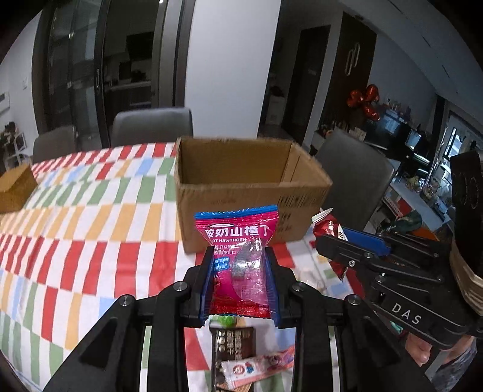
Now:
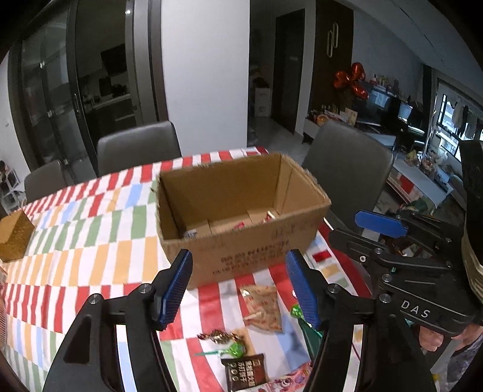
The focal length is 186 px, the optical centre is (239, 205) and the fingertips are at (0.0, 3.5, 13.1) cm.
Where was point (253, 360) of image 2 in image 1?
[242, 331]
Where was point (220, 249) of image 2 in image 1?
[230, 205]
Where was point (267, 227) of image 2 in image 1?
[274, 192]
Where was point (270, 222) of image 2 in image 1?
[278, 188]
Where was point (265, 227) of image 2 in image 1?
[272, 190]
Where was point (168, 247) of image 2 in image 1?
[183, 193]
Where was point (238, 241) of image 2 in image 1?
[247, 200]
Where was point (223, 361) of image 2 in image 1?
[211, 329]
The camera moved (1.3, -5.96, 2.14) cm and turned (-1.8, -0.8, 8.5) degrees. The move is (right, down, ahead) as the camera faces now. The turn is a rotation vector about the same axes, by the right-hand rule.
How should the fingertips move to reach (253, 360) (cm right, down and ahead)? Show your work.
In image 1: (242, 331)
Lens distortion: too large to triangulate
Depth by eye: about 19.7 cm
Right of the camera: about 2.0 cm
Down from the camera: about 22.3 cm
Offset = (right, down, depth) - fingertips = (2.0, 22.3, 19.7) - (0.0, 3.5, 13.1) = (2.0, 18.8, 6.6) cm
Would the fingertips close on that exact spot? no
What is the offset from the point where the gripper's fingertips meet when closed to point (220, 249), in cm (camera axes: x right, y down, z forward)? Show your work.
In image 1: (230, 205)
Lens distortion: small
With the camera's turn undone = (230, 205) rotated by (1.8, 0.8, -8.5) degrees = (232, 200)
Parallax in y = 200 - 249 = -49 px
Pixels from centre = 200 - 205 = -5 px
Depth = (focal length * move down - pixels from centre * move ahead) / parallax = (186 * (-5.96) - (-5) * 2.14) / (-49) = (-1108.56 - (-10.7)) / (-49) = -1097.86 / (-49) = 22.4 cm
Right of the camera: about -2.3 cm
Down from the camera: about 5.5 cm
Offset = (right, down, depth) - fingertips = (-2.3, 5.5, 22.4) - (0.0, 3.5, 13.1) = (-2.3, 2.0, 9.3) cm
Would the fingertips close on that exact spot? no
